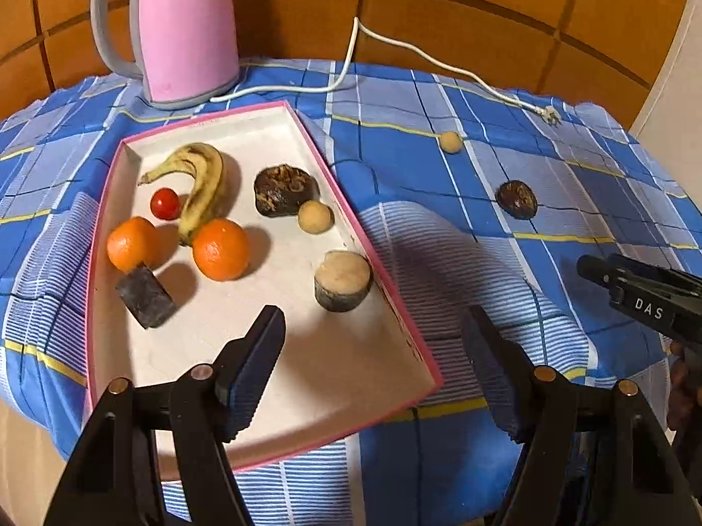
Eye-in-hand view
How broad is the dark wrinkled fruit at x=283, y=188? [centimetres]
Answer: 4.8
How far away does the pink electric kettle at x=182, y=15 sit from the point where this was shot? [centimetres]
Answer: 24.5
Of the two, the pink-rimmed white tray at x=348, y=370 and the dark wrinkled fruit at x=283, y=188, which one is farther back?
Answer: dark wrinkled fruit
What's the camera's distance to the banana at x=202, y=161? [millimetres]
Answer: 224
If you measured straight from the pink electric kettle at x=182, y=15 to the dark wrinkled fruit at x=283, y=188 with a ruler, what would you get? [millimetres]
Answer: 267
